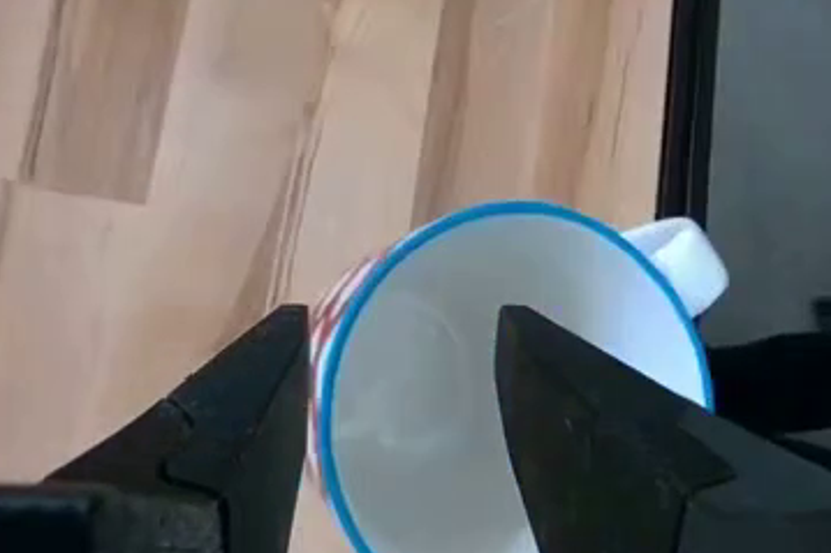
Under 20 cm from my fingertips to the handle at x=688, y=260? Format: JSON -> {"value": true}
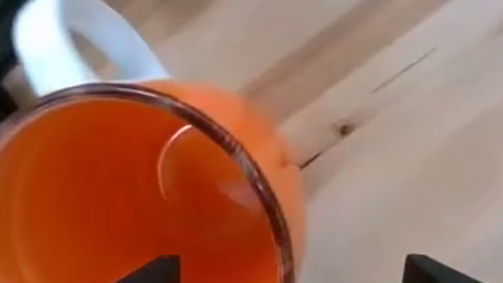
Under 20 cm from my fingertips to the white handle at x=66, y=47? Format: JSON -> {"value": true}
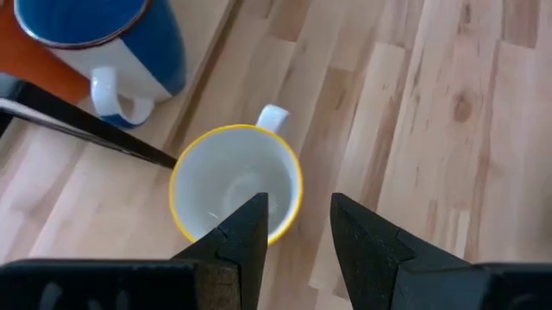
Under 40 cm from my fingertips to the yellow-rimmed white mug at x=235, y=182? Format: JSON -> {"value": true}
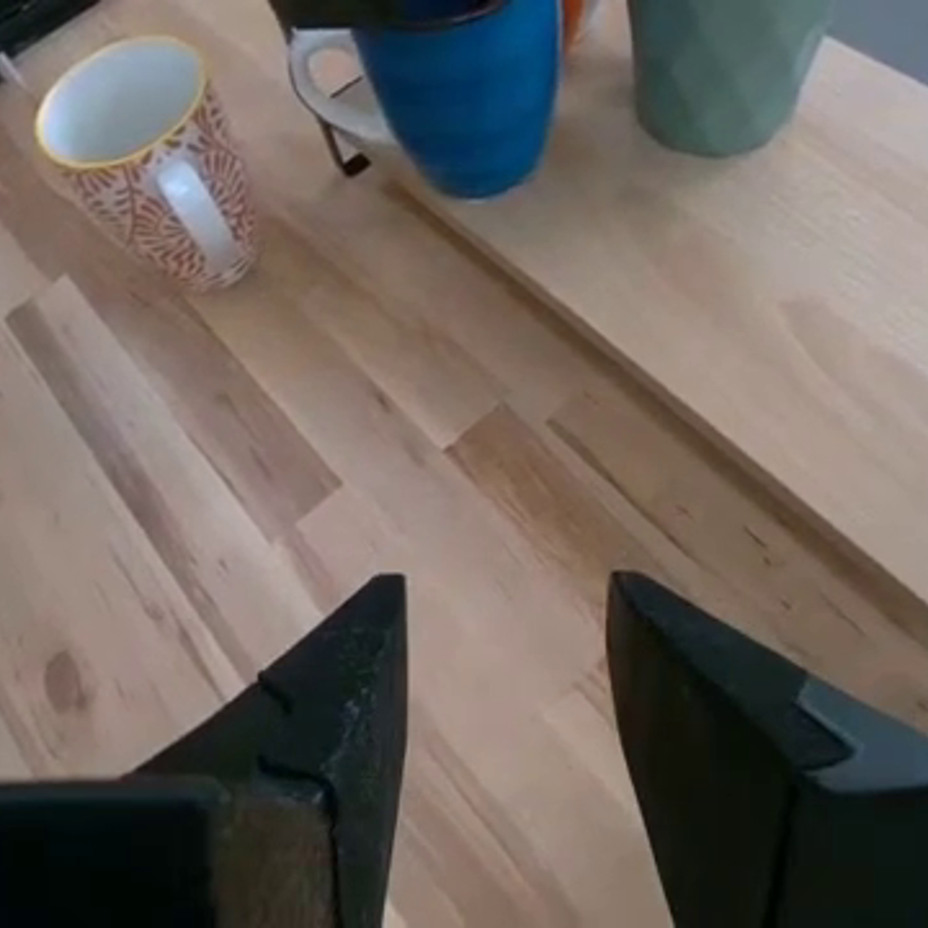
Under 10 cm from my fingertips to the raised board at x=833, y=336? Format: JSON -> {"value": false}
